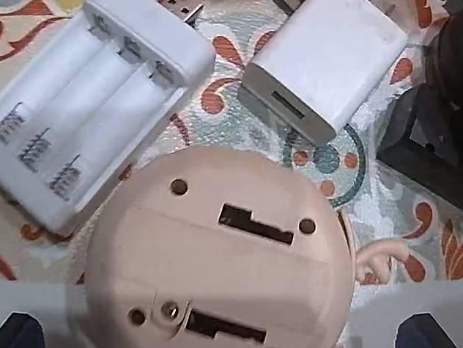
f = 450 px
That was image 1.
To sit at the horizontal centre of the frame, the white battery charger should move right.
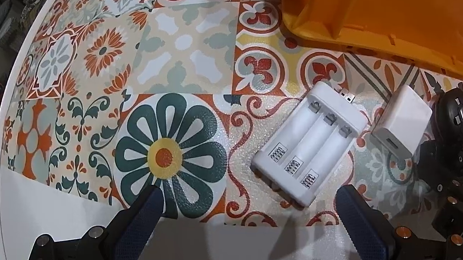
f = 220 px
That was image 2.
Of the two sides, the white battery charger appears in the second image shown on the right.
